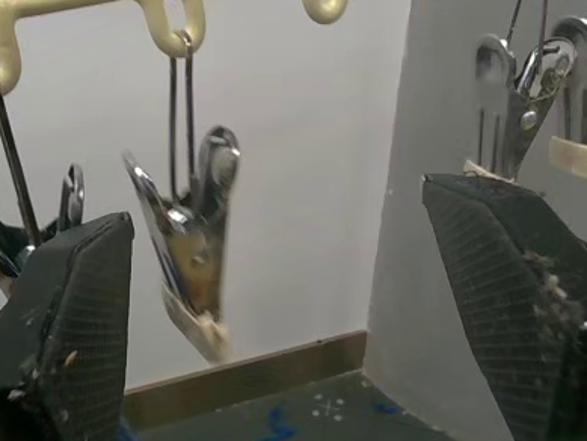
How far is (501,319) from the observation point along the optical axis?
81 mm

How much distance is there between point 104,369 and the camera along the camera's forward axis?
8.2 centimetres

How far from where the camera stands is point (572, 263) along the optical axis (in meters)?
0.074

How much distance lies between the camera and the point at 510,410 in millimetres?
82

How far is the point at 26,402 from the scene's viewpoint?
0.062 m

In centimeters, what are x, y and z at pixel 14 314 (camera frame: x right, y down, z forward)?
(-3.4, 1.2, 7.1)

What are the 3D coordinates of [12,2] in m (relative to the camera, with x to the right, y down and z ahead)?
(-0.075, -0.059, 0.149)

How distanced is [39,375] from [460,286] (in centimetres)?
6.3

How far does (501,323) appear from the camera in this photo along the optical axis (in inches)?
3.21

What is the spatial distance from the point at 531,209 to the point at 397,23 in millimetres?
814

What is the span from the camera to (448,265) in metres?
0.102

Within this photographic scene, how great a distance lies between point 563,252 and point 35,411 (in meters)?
0.064

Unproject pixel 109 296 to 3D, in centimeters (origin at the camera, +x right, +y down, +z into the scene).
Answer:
(-2.8, 1.1, 8.8)

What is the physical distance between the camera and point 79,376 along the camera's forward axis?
72 millimetres

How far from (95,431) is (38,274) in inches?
0.86

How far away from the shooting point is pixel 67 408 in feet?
0.223
